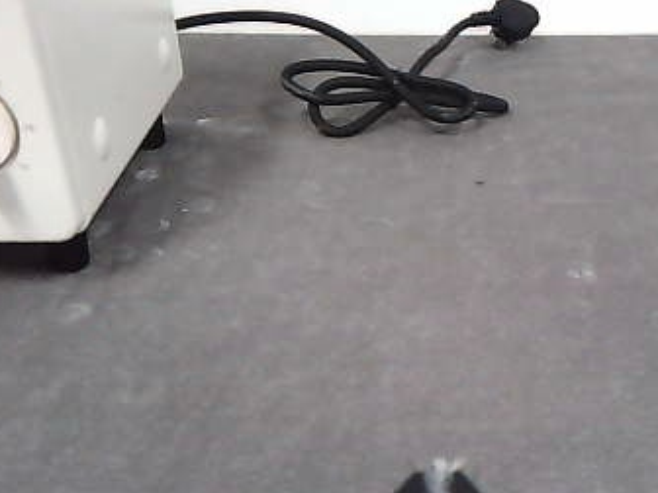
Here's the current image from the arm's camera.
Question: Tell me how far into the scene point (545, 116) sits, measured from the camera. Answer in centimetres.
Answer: 57.5 centimetres

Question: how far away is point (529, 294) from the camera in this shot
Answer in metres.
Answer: 0.386 metres

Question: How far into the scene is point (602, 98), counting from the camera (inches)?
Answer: 23.5 inches

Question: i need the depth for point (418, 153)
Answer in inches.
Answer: 20.8 inches

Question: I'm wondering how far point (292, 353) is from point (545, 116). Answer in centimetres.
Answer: 29.7 centimetres

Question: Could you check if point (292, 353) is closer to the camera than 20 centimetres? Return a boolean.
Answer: false

